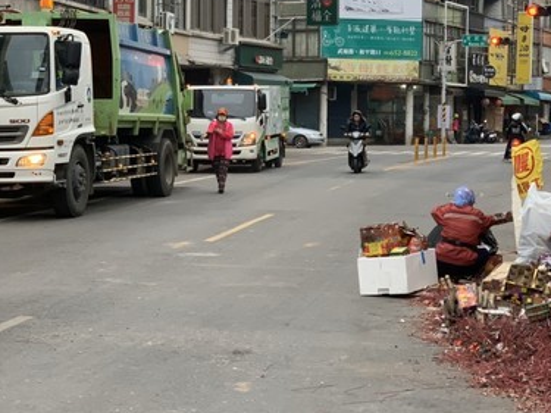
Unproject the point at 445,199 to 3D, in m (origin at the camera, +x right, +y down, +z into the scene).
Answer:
(3.37, -0.15, 18.72)

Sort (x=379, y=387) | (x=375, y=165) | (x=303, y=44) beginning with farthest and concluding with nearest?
(x=303, y=44) → (x=375, y=165) → (x=379, y=387)

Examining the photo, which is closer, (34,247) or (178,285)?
(178,285)

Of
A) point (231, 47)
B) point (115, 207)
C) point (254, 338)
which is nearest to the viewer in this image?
point (254, 338)

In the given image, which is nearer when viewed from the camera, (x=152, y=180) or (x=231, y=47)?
(x=152, y=180)

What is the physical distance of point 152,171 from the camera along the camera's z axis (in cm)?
1845

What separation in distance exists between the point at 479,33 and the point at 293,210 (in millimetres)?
55248

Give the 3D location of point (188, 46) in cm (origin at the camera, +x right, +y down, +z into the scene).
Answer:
(-358, -661, 3907)

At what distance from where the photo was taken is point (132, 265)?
10274 mm

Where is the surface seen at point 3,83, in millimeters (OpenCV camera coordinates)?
(-3840, -1746, 13459)

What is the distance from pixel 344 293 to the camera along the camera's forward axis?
909 centimetres

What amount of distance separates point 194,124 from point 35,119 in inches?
533

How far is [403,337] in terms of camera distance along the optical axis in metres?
7.33

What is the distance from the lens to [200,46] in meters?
40.3

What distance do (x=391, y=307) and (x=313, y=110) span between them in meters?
50.5

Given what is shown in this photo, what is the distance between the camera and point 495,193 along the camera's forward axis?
20.8 m

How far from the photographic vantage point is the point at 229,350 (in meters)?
6.74

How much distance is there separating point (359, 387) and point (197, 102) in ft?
71.5

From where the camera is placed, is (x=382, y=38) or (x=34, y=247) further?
(x=382, y=38)

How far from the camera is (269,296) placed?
8787 millimetres

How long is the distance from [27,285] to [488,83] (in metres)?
62.2

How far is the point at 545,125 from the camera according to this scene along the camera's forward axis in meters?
78.3

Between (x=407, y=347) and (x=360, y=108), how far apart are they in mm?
53633
